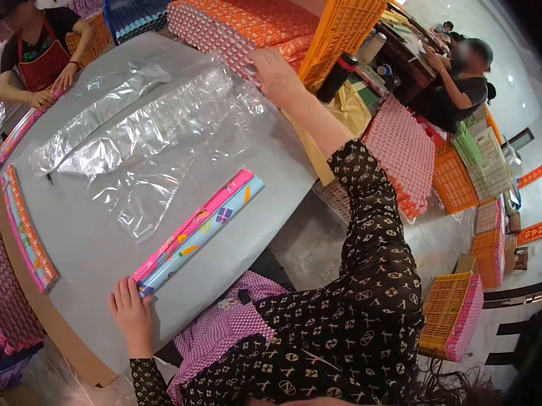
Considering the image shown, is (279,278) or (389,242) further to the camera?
(279,278)

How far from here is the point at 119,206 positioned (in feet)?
1.32

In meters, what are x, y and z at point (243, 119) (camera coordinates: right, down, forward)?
(-0.074, -0.235, 0.553)

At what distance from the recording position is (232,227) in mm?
464

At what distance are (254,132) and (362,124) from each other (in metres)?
0.45

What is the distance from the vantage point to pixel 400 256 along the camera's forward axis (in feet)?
0.66

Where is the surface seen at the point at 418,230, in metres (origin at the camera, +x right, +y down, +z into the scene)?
(1.173, 0.213, 1.340)

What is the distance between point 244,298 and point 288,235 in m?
0.64

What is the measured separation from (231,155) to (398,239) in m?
0.42

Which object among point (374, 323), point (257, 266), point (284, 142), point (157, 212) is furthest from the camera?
point (284, 142)

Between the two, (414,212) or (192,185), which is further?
(414,212)

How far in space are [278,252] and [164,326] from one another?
2.269 ft

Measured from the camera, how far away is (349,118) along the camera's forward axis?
2.233 ft

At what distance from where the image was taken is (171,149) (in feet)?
1.55

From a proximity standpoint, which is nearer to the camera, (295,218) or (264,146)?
(264,146)

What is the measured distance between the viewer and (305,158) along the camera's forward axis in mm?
587

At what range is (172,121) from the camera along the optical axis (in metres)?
0.49

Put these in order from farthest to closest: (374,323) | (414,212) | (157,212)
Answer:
(414,212) → (157,212) → (374,323)

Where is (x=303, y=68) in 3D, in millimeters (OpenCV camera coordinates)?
(100, -371, 489)

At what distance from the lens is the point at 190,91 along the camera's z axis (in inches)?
20.80

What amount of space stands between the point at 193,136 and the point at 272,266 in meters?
0.41

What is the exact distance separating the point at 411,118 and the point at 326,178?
876 millimetres

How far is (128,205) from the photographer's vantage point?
1.346ft
